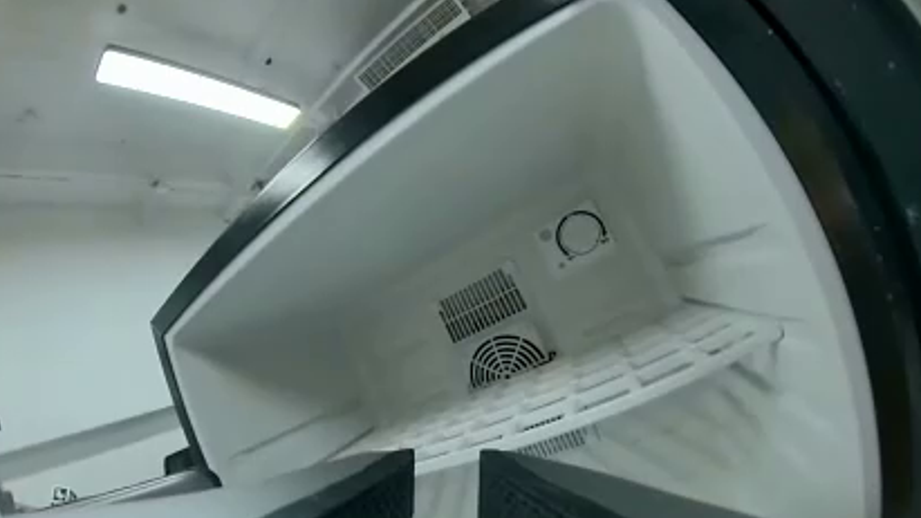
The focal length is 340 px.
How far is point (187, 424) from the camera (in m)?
0.22
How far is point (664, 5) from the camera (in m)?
0.09
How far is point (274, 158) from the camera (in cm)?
261.9
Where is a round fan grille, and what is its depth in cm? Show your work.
Location: (505, 355)
Opposite edges: (472, 369), (534, 343)
Span in the image = √((534 − 472)² + (369 − 343)²) = 67 px
Real span ≈ 6.7 cm
Depth = focal length × real span ÷ span in the image = 340 × 6.7 ÷ 67 = 34.0 cm
